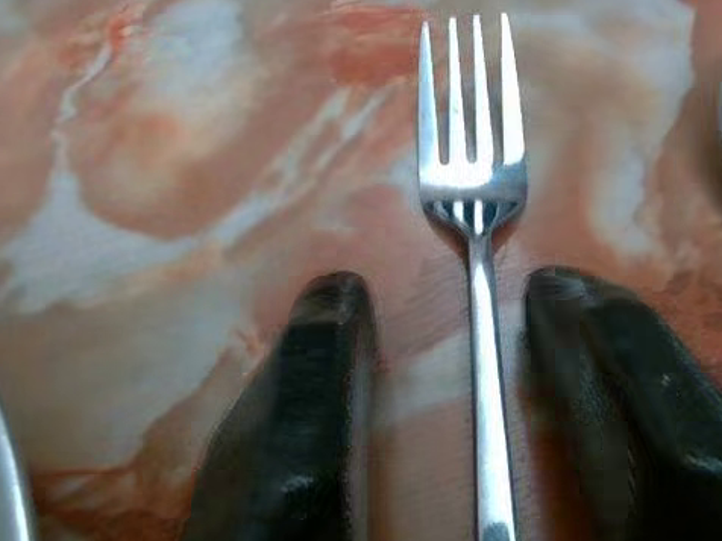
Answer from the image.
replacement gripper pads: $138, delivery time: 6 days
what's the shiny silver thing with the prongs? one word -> fork
Does the fork at column 474, row 190 appear deeper in the image than point column 132, row 82? Format: JSON -> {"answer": false}
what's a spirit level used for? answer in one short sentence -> it's used to check whether a surface is perfectly horizontal or vertical.
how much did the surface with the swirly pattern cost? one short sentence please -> i can't tell what it cost from a photo.
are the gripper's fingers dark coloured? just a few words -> yes, they're dark
Need the farther of point column 621, row 382 and point column 692, row 93 from the camera. Format: JSON -> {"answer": "point column 692, row 93"}
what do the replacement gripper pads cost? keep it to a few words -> $138
